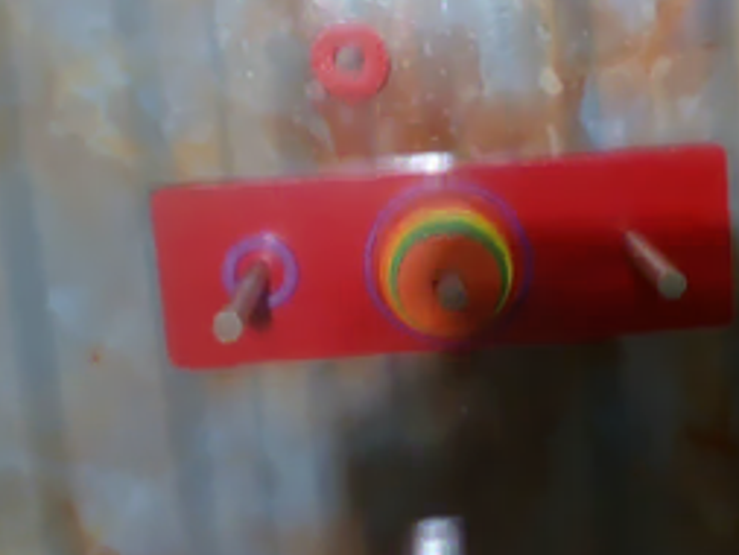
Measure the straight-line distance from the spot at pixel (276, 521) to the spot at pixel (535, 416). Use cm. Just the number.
9.3
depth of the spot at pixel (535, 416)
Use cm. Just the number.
43.3
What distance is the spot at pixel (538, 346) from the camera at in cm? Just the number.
42.8
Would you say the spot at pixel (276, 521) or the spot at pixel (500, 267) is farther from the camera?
spot at pixel (276, 521)
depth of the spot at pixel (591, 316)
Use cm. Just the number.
41.6
